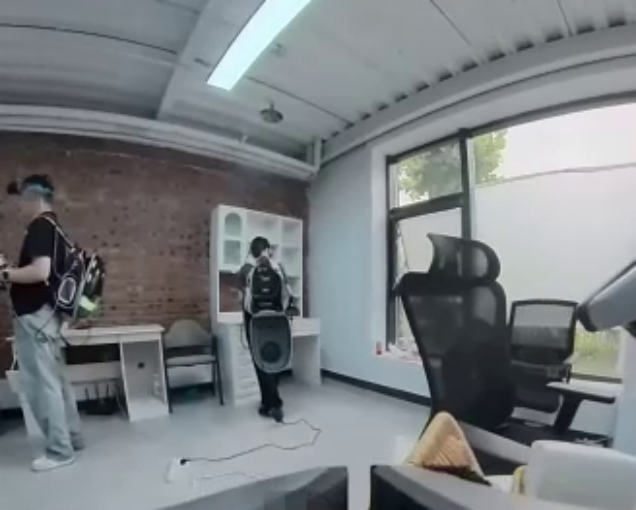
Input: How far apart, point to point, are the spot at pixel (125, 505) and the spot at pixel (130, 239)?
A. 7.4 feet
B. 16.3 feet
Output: A. 7.4 feet
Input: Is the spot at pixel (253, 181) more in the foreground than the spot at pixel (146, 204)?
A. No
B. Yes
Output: A. No
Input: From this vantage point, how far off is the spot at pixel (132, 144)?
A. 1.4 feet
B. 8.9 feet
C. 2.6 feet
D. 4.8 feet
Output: B. 8.9 feet
